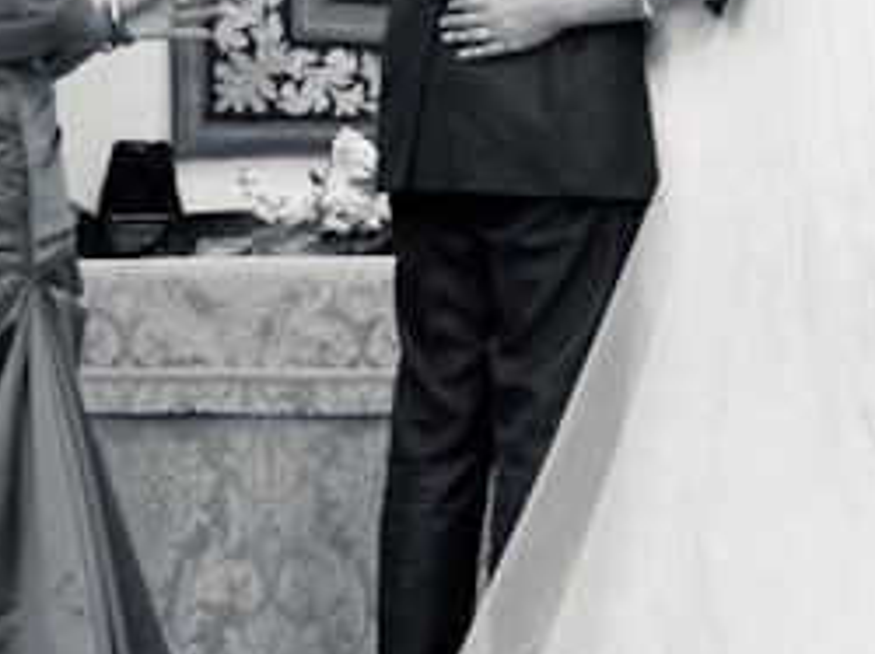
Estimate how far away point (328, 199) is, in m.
6.020
